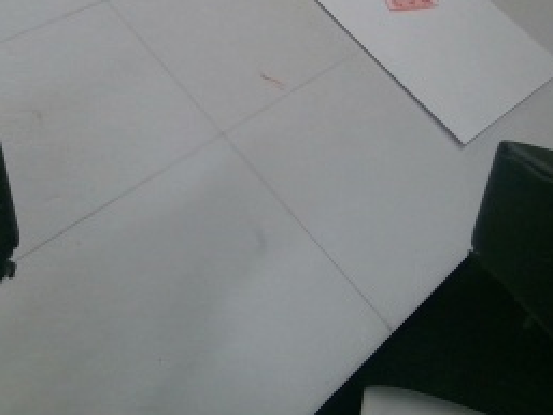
Between the spot at (37, 254) and the spot at (259, 102), the one lying at greater depth is the spot at (259, 102).
Judging by eye, the spot at (437, 142) is 9.5in from the camera.
The depth of the spot at (112, 3) is 8.6in.
The direct distance between the spot at (37, 254) and the spot at (112, 3) works out to 5.2in.
